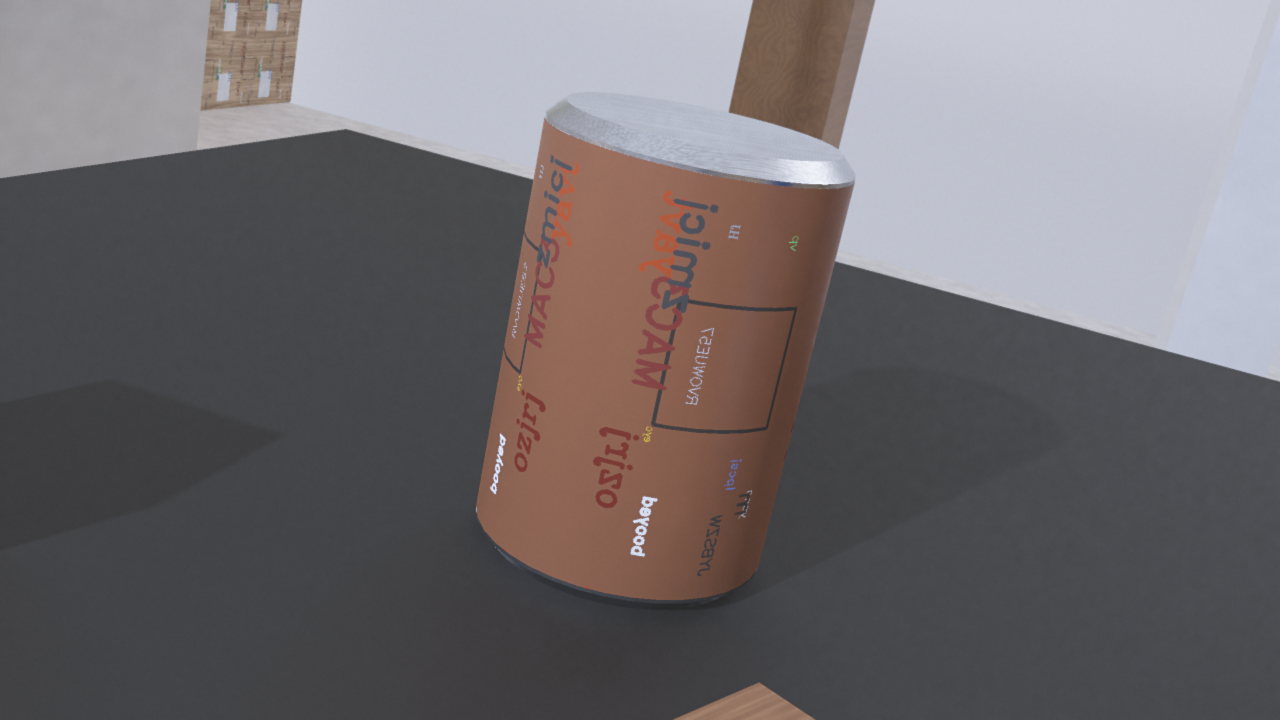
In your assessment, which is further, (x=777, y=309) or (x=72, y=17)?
(x=72, y=17)

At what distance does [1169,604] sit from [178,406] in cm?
28.5

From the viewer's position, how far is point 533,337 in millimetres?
305

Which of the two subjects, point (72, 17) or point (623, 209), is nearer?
point (623, 209)

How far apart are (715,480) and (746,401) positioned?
2.0 cm

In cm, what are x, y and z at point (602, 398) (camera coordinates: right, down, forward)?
(-0.8, 0.9, 29.6)

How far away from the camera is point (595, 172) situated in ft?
0.94

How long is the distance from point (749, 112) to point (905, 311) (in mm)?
1971

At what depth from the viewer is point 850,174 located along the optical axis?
30.4cm

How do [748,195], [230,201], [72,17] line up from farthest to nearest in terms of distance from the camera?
[72,17] → [230,201] → [748,195]

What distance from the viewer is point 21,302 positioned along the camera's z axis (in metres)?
0.42

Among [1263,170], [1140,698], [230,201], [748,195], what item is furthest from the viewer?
[1263,170]

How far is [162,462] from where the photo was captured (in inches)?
13.29

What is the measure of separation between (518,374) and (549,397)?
0.041 feet

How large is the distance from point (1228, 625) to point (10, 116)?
0.63m

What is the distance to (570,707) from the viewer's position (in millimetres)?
271

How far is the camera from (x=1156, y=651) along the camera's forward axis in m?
0.35

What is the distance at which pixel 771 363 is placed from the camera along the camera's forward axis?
0.30 m

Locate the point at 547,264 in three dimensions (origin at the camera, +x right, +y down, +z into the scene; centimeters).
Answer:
(-2.1, -2.1, 29.9)

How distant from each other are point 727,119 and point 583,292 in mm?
67

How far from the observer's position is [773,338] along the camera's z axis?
0.30 m

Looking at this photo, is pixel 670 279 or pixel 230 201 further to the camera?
pixel 230 201

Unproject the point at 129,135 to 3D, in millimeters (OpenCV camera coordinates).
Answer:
(-303, -133, 790)
